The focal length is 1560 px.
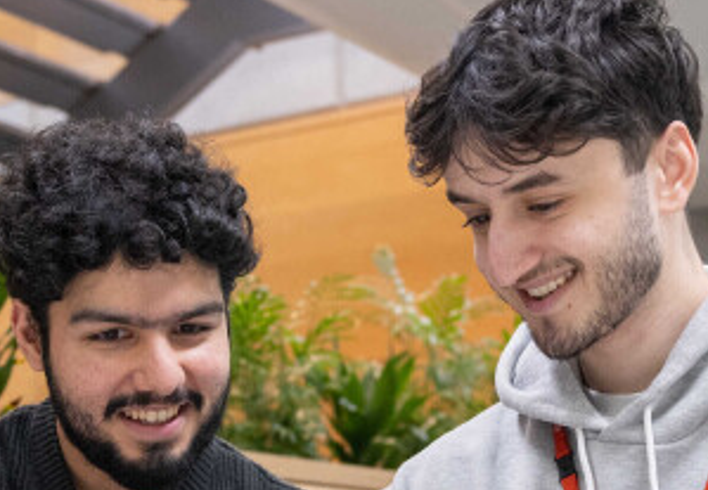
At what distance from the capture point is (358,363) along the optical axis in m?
5.30

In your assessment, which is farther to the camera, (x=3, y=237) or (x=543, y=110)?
(x=3, y=237)

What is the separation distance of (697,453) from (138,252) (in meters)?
0.65

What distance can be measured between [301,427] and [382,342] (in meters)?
3.13

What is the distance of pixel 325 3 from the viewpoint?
5.53 m

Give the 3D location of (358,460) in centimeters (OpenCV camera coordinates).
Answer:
(1, 65, 471)

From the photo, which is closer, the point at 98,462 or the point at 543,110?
the point at 543,110

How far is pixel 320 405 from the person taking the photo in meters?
4.68

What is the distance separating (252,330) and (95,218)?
274cm

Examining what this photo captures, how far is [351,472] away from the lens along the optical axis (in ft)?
14.1

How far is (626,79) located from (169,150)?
596mm

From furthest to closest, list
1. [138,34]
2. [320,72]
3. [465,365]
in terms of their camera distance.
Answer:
[320,72], [138,34], [465,365]

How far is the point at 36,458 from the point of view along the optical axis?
1725 mm

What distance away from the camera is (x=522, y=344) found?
1657 mm

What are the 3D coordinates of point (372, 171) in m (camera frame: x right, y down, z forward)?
(0.09, -0.35, 7.62)

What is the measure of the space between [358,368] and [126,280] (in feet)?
11.6

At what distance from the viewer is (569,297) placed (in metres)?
1.46

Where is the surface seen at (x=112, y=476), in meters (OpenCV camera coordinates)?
(-0.26, 0.25, 1.69)

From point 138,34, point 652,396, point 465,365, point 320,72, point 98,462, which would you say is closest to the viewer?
point 652,396

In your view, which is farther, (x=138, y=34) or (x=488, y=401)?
(x=138, y=34)

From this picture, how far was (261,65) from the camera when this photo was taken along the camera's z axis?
7.99 m

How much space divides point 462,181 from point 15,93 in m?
4.76

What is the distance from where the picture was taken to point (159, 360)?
168cm
